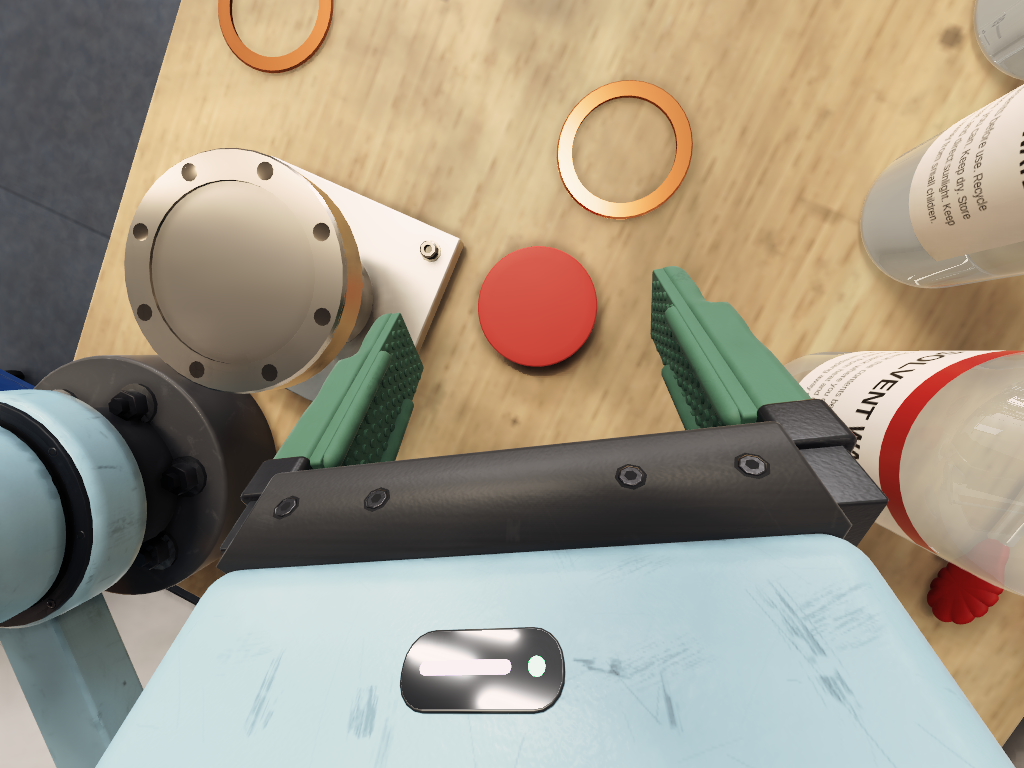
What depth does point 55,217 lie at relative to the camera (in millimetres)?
1287

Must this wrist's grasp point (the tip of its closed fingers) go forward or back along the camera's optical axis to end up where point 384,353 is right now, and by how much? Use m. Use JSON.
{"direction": "back", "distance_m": 0.023}

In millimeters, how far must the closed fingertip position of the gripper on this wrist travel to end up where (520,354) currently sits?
88

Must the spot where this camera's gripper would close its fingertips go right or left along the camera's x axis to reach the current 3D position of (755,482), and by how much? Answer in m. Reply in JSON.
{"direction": "right", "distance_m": 0.030}

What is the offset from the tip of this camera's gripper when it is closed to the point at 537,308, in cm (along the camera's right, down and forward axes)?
(1.0, -2.3, 8.5)

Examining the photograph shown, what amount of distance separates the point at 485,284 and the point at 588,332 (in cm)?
7.0

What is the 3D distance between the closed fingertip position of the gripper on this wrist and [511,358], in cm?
9.0

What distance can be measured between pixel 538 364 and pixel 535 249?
0.230 ft

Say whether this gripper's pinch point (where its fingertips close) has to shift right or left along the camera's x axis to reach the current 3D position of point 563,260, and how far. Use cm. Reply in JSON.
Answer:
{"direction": "right", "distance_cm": 2.6}

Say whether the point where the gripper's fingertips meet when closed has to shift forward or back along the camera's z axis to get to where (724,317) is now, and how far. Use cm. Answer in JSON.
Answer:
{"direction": "back", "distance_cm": 4.8}

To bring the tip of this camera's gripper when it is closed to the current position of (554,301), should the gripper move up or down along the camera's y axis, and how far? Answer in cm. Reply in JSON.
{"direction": "up", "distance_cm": 2.7}

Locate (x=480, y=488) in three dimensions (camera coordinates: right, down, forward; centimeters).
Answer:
(-0.5, 1.8, 6.4)

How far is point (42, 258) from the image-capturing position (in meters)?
1.305

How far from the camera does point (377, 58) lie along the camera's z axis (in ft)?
0.820

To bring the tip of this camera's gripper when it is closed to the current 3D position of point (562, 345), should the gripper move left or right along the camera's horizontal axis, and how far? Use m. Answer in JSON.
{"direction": "right", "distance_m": 0.026}

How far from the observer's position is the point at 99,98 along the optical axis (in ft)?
4.050

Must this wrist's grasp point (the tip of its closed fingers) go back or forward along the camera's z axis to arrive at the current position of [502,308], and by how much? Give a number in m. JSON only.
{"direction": "forward", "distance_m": 0.087}

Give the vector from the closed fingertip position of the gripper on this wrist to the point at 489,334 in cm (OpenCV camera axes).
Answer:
(-2.0, -0.7, 8.9)

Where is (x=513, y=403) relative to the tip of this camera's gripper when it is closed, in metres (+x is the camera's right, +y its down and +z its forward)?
(-0.005, 0.037, 0.108)

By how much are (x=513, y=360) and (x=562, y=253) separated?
71 millimetres
